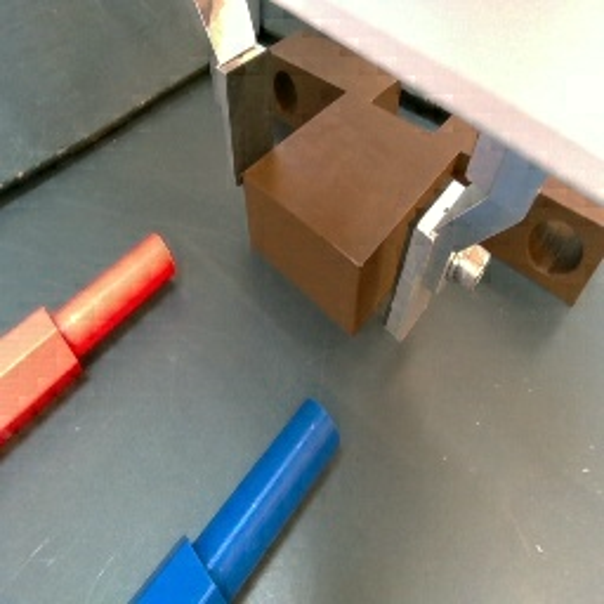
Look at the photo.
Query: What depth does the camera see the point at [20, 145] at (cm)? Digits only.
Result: 19.3
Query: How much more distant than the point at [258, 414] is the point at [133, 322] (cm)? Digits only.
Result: 2.2
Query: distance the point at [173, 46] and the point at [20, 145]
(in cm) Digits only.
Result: 10.3
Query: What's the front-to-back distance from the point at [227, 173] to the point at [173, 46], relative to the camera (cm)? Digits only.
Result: 3.9
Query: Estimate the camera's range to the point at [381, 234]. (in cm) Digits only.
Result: 13.0
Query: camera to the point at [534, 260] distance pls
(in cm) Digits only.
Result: 15.4
